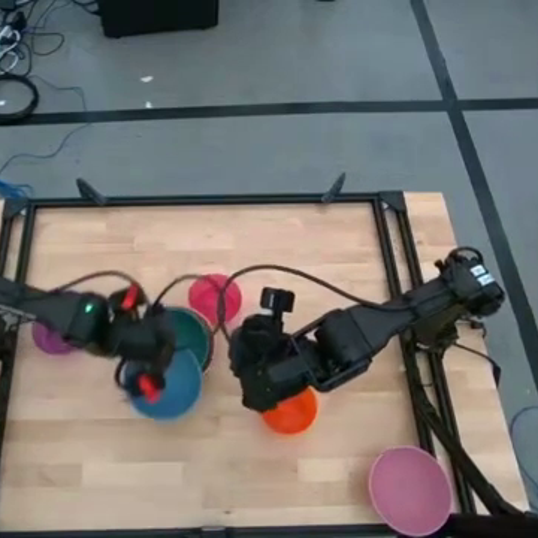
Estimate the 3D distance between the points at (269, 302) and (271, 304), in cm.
0.3
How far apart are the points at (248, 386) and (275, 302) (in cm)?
14.8
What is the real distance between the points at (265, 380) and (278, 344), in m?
0.099
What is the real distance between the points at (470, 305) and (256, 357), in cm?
29.5
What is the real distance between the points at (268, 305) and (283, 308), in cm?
2.6
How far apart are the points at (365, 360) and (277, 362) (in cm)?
10.5
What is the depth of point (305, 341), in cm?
59.9
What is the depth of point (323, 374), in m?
0.580
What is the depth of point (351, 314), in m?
0.577
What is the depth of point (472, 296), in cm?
60.4
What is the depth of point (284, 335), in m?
0.686
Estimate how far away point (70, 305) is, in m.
0.658
